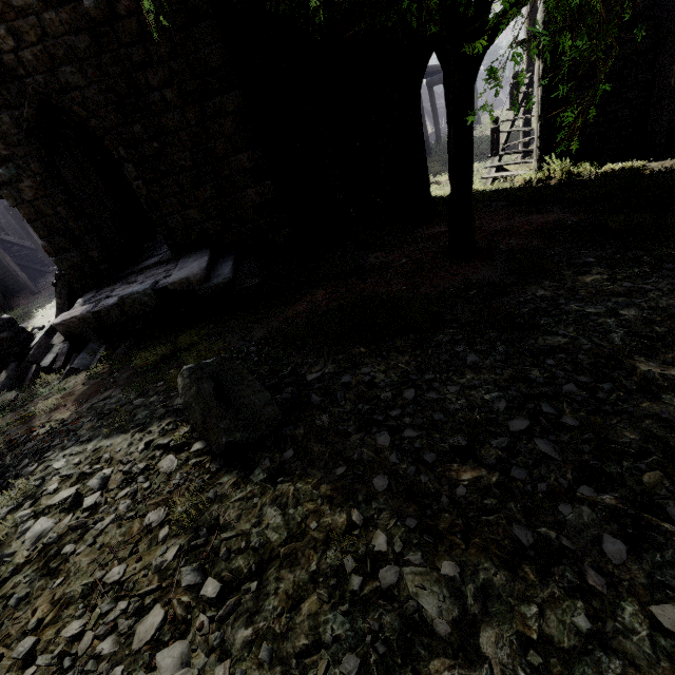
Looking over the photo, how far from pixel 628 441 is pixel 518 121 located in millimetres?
30716

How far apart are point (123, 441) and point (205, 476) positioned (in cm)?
167

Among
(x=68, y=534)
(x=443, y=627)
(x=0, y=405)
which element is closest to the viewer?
(x=443, y=627)

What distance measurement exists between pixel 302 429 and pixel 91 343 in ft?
21.0

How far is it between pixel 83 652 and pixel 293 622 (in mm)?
1440

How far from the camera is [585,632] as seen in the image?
1717 mm

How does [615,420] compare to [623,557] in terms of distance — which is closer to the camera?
[623,557]

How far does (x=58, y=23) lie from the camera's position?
6.81 m

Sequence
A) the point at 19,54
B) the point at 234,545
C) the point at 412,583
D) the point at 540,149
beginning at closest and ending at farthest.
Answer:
1. the point at 412,583
2. the point at 234,545
3. the point at 19,54
4. the point at 540,149

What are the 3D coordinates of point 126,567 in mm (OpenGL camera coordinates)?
(-1685, -1836, -2689)

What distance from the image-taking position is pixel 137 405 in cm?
504

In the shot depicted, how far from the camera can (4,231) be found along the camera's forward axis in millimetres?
20047

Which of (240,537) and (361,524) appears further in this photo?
(240,537)

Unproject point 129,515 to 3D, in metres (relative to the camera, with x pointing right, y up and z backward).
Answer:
(-1.94, -1.65, -3.14)

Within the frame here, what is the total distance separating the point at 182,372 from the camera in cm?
347

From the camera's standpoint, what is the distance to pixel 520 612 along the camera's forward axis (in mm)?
1876

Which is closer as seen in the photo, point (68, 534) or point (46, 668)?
point (46, 668)

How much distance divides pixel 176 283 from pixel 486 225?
7.48 metres

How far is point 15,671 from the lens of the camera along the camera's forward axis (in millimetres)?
2240

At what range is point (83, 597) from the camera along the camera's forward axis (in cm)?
257

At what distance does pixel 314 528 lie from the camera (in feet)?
8.45

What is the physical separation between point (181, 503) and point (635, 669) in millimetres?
3243

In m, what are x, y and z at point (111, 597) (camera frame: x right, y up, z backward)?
(-1.69, -1.94, -2.52)
